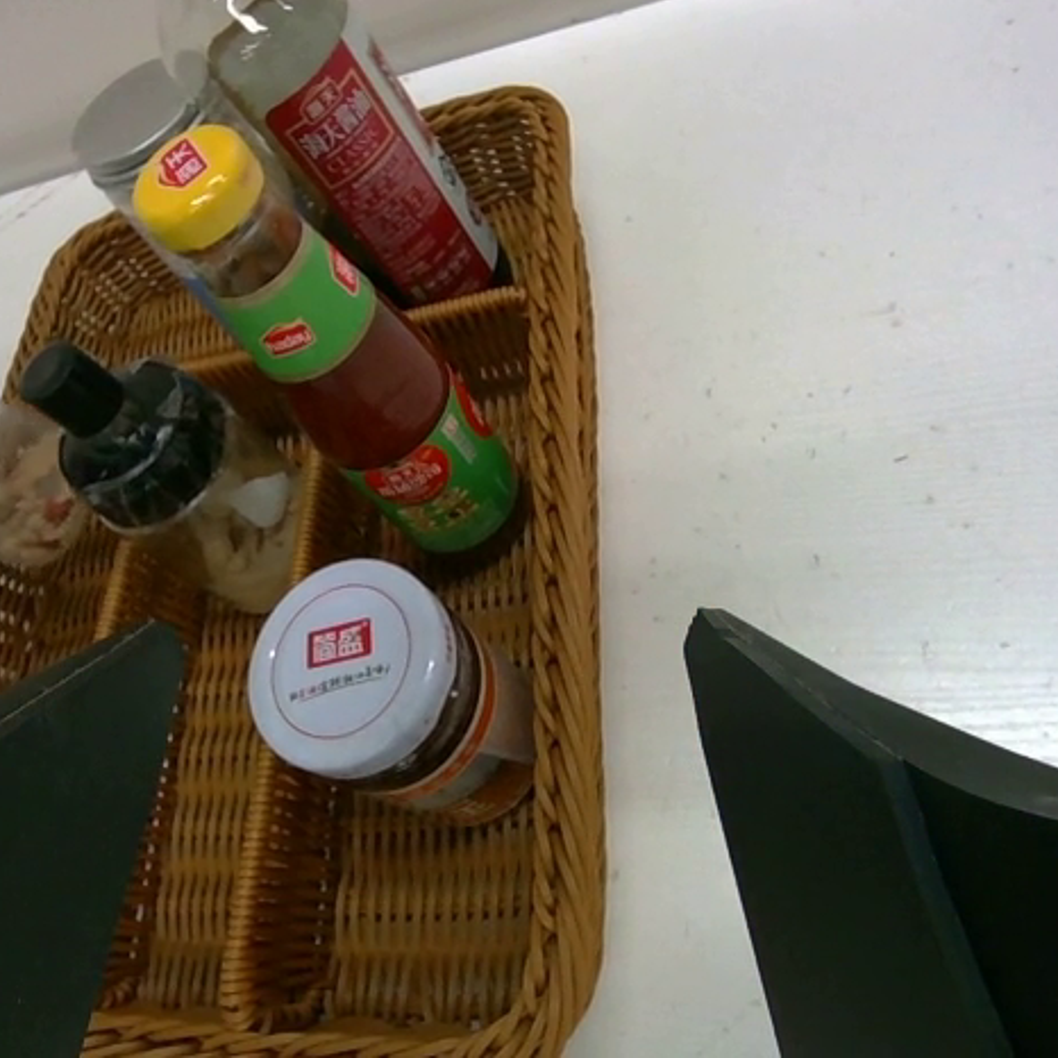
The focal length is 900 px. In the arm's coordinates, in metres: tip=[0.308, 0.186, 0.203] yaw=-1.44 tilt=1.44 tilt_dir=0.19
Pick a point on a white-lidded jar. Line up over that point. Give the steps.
White-lidded jar: pixel (378, 695)
Where the gripper would land: (660, 850)
Offset right in the picture ≈ -0.049 m
Offset up in the picture ≈ 0.024 m
Picture right, in the arm's axes = (cos(yaw), sin(yaw)) = (cos(-1.44), sin(-1.44)) = (0.130, -0.991)
Picture up, in the arm's axes = (-sin(yaw), cos(yaw)) = (0.991, 0.130)
Move = offset right * picture right + offset up * picture up = -0.049 * (0.130, -0.991) + 0.024 * (0.991, 0.130) = (0.017, 0.052) m
New position = tip + move = (0.308, 0.186) + (0.017, 0.052) = (0.325, 0.238) m
Length of the move = sqrt(0.017^2 + 0.052^2) = 0.055 m
Lined up before the move (within 0.02 m)? 0.055 >= 0.02, so no
